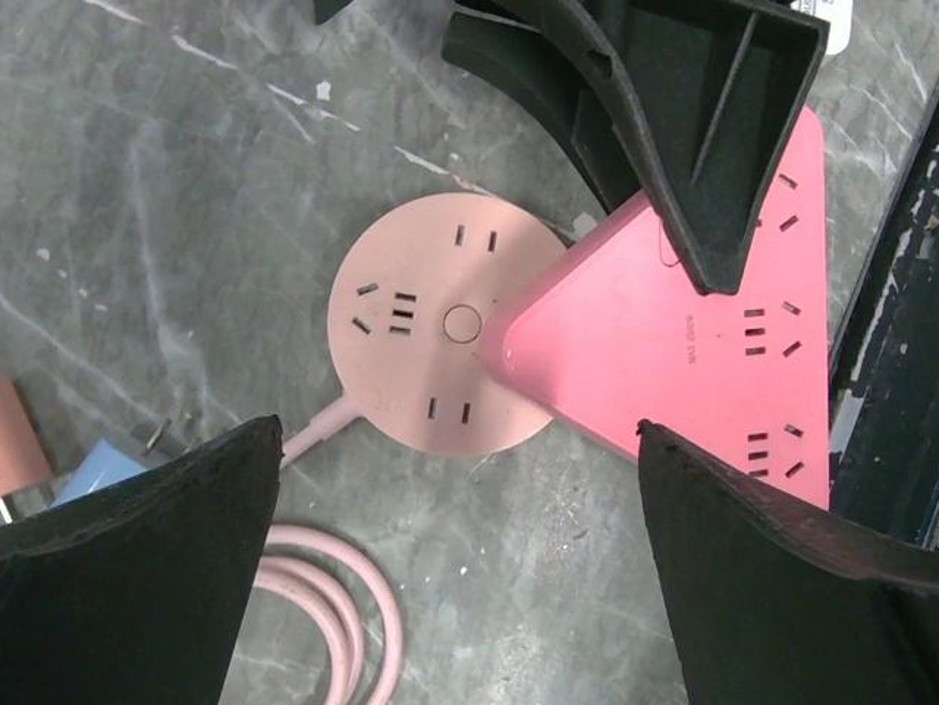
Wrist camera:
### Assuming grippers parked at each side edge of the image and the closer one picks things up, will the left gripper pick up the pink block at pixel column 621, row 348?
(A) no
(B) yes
A

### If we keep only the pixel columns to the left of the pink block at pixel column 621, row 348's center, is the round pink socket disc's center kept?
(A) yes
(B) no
A

